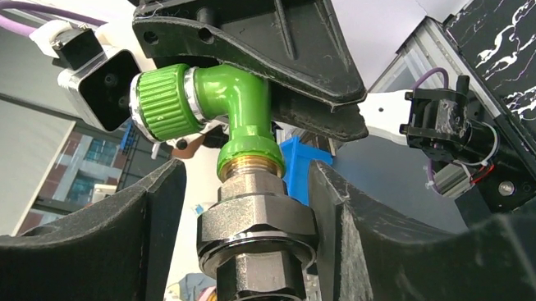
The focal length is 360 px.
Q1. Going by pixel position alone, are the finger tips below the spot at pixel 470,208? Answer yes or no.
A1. No.

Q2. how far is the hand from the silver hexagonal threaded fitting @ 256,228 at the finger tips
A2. It measures 1.9 inches.

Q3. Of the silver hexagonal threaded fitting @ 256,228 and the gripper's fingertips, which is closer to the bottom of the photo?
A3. The silver hexagonal threaded fitting @ 256,228 is nearer the bottom of the photo than the gripper's fingertips.

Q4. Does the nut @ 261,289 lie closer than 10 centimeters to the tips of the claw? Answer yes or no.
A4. Yes.

